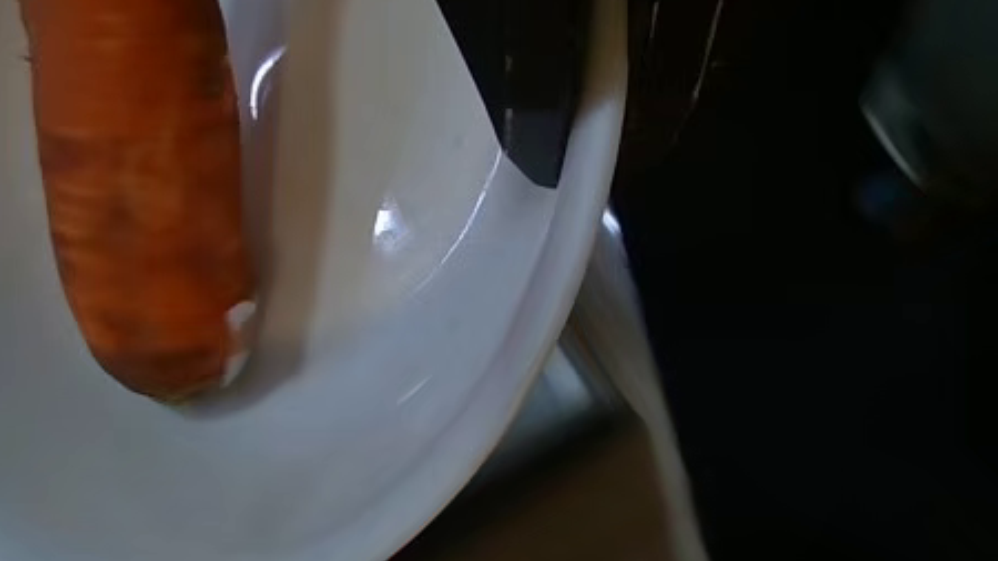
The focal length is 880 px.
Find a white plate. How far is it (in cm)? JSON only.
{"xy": [120, 513], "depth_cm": 13.1}
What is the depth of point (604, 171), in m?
0.078
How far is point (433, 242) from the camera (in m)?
0.130
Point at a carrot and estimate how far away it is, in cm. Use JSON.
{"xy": [131, 78], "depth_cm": 12.3}
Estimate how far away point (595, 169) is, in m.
0.078
